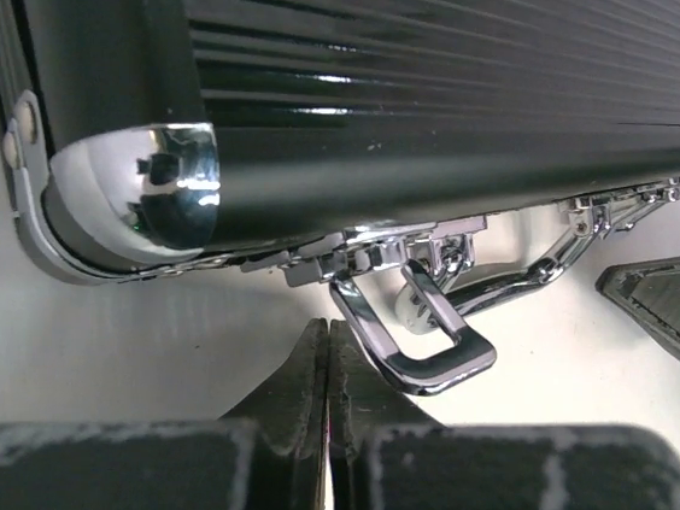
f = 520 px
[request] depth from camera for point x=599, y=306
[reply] 27.4 cm.
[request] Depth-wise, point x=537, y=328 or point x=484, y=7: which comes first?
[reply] Point x=484, y=7.
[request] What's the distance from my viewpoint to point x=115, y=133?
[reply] 6.2 cm.
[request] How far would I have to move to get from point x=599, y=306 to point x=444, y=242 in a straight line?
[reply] 17.1 cm.
